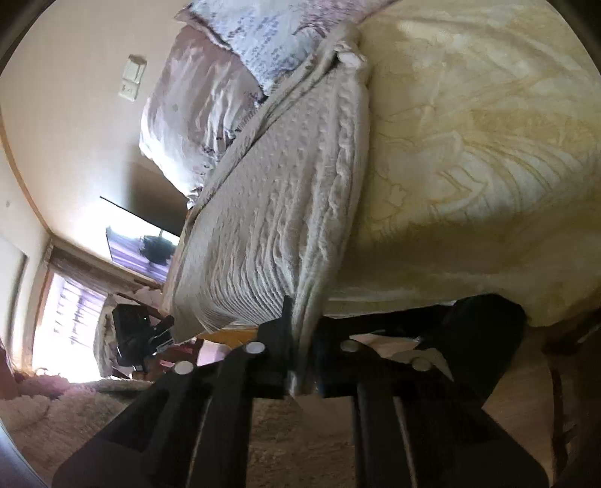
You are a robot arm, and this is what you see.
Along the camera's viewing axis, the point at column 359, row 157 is 4.1 inches out.
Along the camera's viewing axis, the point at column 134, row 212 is 42.7 inches out.
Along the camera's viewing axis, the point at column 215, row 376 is 2.5 inches out.
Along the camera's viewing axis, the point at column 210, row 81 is 16.2 inches out.
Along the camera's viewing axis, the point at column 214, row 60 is 14.7 inches out.
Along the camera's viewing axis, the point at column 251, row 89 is 16.2 inches out.
